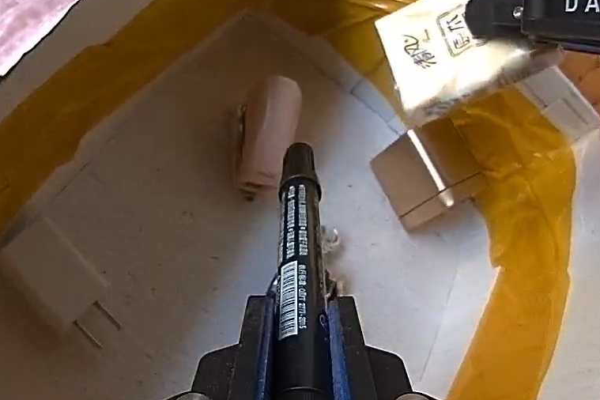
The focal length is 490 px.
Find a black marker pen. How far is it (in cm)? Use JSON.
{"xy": [300, 261], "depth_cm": 13.7}
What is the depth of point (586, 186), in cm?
24.0
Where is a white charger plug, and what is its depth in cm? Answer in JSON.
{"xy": [56, 278], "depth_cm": 18.1}
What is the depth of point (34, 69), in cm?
12.3
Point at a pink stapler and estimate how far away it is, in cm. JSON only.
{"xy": [266, 134], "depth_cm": 24.3}
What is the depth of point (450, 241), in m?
0.318
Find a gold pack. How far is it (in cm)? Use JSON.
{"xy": [420, 182], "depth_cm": 28.2}
